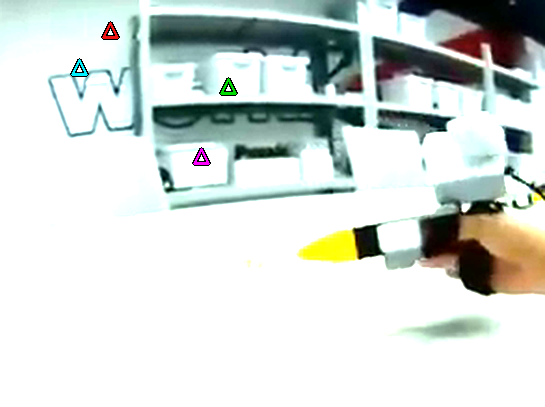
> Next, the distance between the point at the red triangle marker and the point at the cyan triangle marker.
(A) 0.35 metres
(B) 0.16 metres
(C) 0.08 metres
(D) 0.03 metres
A
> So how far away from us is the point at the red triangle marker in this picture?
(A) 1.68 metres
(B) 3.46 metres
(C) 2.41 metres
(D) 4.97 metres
C
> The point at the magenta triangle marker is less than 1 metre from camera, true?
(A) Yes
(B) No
B
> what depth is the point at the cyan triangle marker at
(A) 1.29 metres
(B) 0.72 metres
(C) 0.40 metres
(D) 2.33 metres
D
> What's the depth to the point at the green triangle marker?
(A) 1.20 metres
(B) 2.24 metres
B
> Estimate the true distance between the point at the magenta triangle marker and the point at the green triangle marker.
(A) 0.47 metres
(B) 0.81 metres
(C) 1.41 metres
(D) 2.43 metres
A
